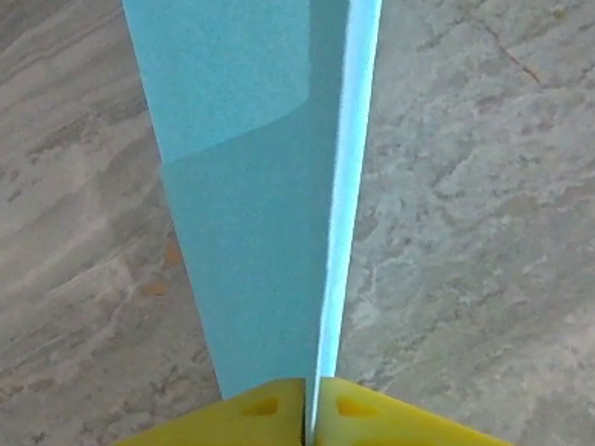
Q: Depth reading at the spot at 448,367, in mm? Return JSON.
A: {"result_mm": 113}
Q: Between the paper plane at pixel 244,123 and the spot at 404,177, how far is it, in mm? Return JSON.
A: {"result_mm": 31}
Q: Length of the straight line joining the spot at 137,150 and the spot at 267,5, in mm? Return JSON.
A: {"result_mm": 38}
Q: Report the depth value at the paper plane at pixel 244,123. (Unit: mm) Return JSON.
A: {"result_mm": 110}
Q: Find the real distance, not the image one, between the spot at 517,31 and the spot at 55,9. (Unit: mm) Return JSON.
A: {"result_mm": 89}
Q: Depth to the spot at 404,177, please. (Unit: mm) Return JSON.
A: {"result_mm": 111}
